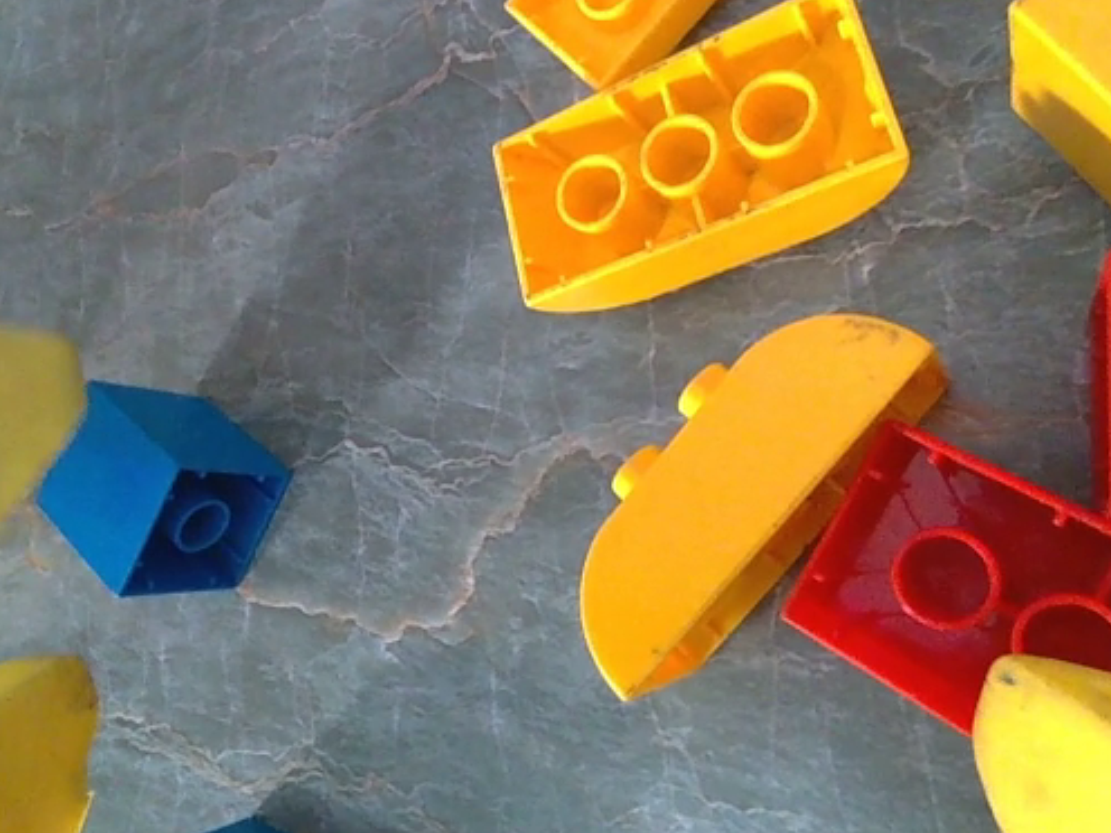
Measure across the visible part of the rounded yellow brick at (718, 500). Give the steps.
Real span ~ 6.1 cm
Endpoints: (587, 648), (881, 318)
Span in pixels = sqrt((881 - 587)**2 + (648 - 318)**2) = 442 px
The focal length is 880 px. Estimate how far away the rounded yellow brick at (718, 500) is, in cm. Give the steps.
Distance from the camera = focal length * real span / span in pixels = 880 * 6.1 / 442 = 12.1 cm
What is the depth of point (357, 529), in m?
0.19
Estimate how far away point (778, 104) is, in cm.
13.9
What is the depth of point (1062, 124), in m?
0.12
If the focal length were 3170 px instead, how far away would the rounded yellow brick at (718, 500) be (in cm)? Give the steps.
Distance from the camera = focal length * real span / span in pixels = 3170 * 6.1 / 442 = 43.7 cm
